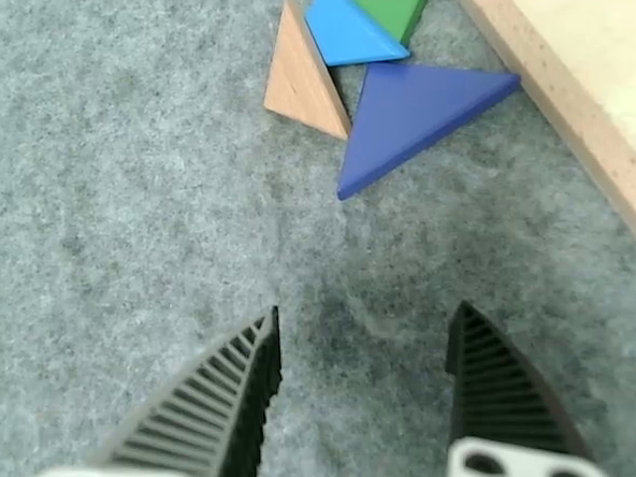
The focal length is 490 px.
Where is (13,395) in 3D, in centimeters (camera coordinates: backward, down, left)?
(-15.5, 5.0, 9.6)

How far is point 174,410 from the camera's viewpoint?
3.53 inches

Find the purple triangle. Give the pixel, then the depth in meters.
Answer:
[413, 109], 0.140 meters

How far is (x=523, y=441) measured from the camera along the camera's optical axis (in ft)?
0.26

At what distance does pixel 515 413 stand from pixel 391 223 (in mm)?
64

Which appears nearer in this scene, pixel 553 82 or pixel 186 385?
pixel 186 385

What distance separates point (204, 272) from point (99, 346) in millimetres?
40

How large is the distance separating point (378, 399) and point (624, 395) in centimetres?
5.8

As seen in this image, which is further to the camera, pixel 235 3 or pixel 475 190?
pixel 235 3

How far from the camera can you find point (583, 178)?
5.02 inches

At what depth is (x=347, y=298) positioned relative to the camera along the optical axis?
135 mm

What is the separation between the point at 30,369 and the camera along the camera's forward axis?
0.509ft

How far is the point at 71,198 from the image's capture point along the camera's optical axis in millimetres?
166

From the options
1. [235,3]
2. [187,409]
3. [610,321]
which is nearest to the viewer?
[187,409]

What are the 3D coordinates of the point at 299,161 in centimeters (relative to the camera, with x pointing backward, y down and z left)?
(-14.9, -2.3, 0.6)

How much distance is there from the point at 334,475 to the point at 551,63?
0.400 ft

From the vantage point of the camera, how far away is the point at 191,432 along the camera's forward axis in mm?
85

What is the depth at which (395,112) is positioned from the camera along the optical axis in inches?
5.54
